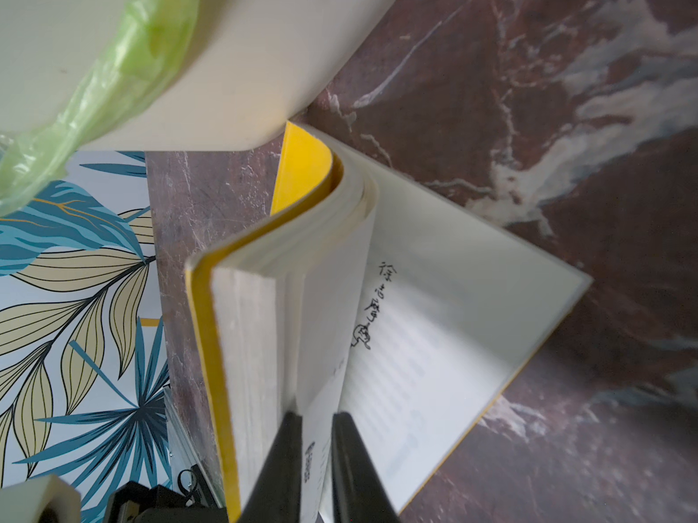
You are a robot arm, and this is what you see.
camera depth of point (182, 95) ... 10.5 cm
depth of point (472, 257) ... 11.6 cm
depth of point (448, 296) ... 12.4 cm
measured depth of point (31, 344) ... 44.3 cm
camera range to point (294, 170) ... 16.1 cm
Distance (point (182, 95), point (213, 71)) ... 1.6 cm
